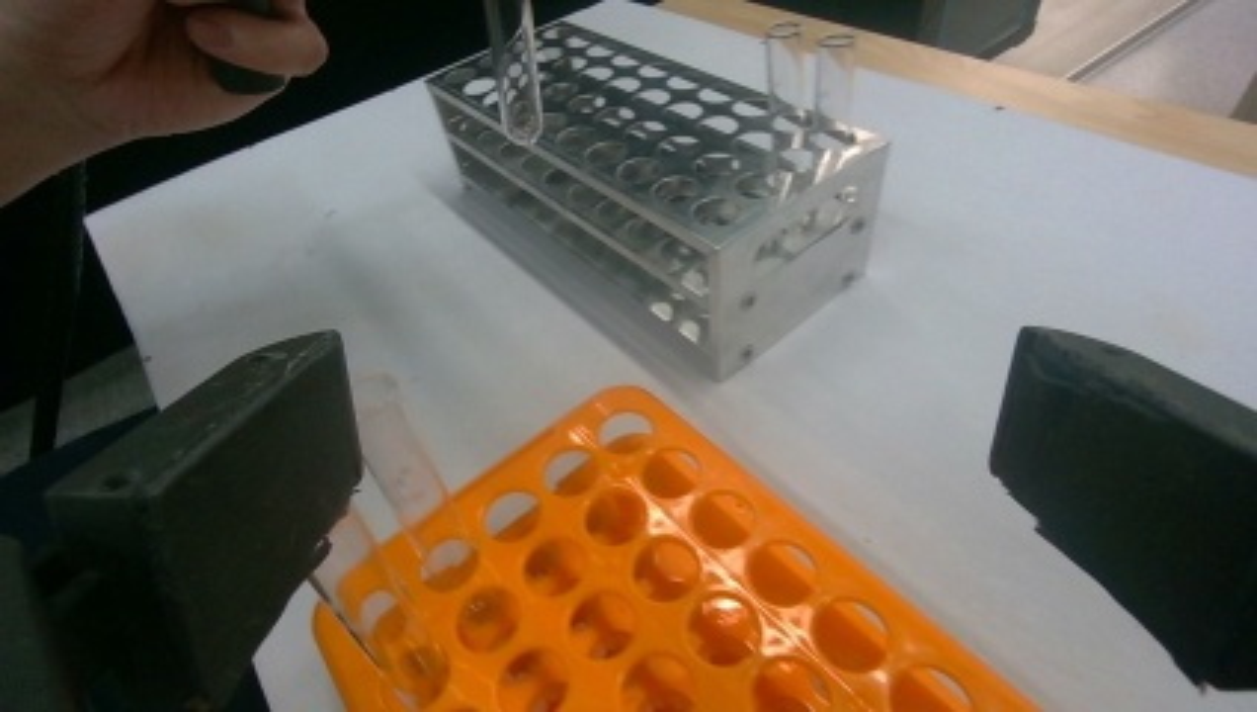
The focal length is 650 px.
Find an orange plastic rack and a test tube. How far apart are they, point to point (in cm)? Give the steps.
Orange plastic rack: pixel (653, 594), depth ≈ 17.6 cm
Test tube: pixel (404, 470), depth ≈ 15.4 cm
Gap across the image ≈ 7.1 cm
Depth gap = 17.6 - 15.4 = 2.2 cm
Straight-line distance = √(gap across the image² + depth gap²) = √(7.1² + 2.2²) = 7.4 cm
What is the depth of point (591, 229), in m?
0.306
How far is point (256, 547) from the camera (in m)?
0.067
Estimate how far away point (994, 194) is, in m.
0.353
